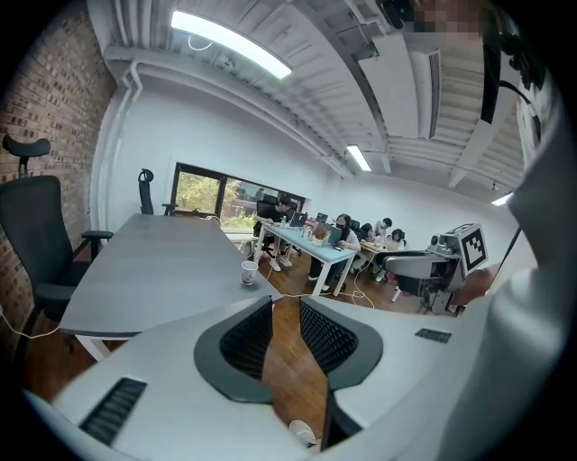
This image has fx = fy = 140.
<question>Give the depth of point column 314, row 277 relative to the camera. In feet, please.</question>
<answer>7 ft</answer>
<question>What's the depth to the cup at column 249, row 273 in feet?</question>
<answer>2 ft</answer>
<question>Relative to the camera, is point column 190, row 119 nearer than point column 400, row 239?</question>
<answer>yes</answer>
<question>What's the z-distance of point column 350, row 164 from the camera in feet?</question>
<answer>13 ft</answer>
<question>Give the depth of point column 298, row 266 relative to the camera. In feet, please.</question>
<answer>8 ft</answer>
